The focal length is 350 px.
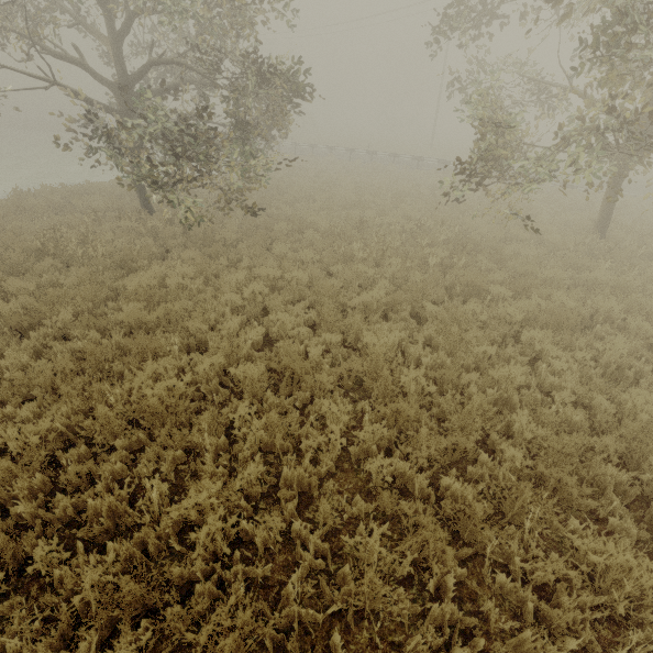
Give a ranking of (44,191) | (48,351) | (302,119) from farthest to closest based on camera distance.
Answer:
(302,119) > (44,191) > (48,351)

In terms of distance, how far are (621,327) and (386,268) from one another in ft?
17.9

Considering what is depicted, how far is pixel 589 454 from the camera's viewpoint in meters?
4.14

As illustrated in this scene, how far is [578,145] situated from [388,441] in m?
7.24

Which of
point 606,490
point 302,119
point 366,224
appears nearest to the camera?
point 606,490

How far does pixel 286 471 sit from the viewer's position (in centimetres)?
414

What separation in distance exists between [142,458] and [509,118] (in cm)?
1004

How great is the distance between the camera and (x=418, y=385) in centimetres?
535

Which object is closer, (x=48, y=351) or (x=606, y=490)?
(x=606, y=490)

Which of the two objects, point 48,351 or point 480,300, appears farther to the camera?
point 480,300

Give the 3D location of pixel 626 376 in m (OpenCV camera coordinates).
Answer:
(5.29, 0.89, 6.04)

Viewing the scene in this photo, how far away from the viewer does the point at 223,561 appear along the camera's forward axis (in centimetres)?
362

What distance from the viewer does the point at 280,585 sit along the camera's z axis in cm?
343

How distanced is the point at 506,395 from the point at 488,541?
2.41 metres

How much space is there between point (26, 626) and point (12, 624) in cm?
13

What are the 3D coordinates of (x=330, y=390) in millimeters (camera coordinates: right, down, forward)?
(70, 1071, 5817)

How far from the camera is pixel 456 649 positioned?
285 cm

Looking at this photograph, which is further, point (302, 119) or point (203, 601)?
point (302, 119)

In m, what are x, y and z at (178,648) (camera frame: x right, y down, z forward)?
(-1.28, 2.78, 3.03)

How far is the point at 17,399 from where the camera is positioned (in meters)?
5.16

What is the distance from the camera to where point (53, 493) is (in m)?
4.26

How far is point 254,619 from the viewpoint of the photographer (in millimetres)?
3002

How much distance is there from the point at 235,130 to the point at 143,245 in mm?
4326
